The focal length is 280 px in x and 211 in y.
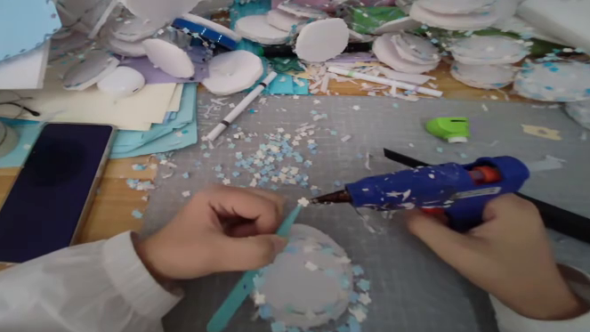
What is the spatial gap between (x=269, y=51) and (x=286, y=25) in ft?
0.216

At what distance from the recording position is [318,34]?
11.19 inches

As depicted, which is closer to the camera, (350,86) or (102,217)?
(102,217)

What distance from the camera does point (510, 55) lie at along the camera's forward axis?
29.9cm

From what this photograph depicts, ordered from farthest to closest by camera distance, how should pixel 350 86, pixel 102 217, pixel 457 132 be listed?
pixel 350 86
pixel 457 132
pixel 102 217

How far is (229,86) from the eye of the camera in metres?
0.286

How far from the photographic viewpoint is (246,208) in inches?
7.98

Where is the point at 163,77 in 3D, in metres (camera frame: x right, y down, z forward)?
(-0.150, -0.132, 0.285)

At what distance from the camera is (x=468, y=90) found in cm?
36.0

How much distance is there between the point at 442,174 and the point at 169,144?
0.754 feet

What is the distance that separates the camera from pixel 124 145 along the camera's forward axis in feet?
0.867

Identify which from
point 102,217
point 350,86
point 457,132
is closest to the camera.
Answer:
point 102,217

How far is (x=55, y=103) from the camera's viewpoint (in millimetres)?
255

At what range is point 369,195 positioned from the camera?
19.3 centimetres

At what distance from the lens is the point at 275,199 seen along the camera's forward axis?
21.8 centimetres

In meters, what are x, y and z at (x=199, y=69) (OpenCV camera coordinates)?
(-0.112, -0.149, 0.299)

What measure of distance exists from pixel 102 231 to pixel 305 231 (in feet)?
0.579

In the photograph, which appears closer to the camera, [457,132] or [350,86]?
[457,132]

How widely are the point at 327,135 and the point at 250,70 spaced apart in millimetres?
126

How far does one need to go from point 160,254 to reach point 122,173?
12.6cm

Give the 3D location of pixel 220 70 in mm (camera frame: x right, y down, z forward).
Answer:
(-85, -145, 296)

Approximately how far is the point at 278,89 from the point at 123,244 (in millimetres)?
243
